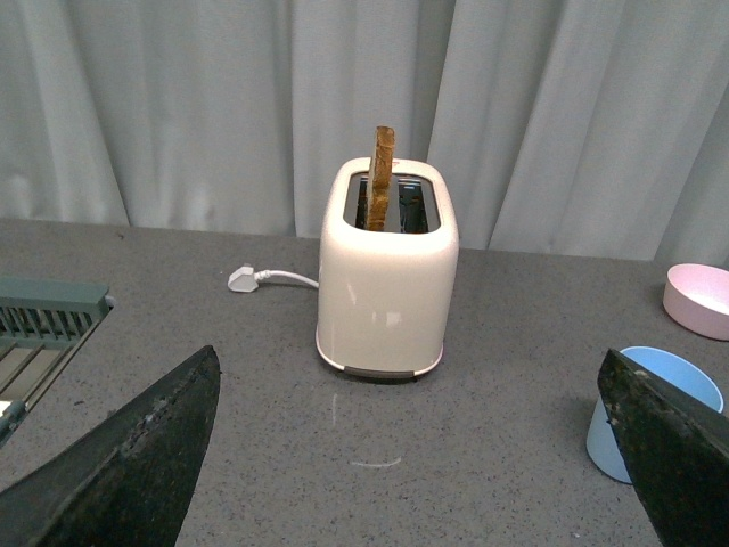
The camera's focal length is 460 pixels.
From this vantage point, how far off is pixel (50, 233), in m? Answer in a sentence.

The distance between the lens and pixel (50, 233) is 0.718 metres.

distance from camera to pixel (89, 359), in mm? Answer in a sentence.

In this image, the depth of pixel (89, 359) is roughly 490 millimetres.

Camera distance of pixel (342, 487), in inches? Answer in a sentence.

Pixel (342, 487) is at a depth of 15.0 inches.

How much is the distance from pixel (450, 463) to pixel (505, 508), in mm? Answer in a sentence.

Measured in 3D, the distance from pixel (450, 463) to pixel (505, 508) is 57 millimetres.

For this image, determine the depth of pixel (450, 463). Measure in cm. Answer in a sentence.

Pixel (450, 463) is at a depth of 40.6 centimetres.

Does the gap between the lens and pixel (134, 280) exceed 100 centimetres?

No.

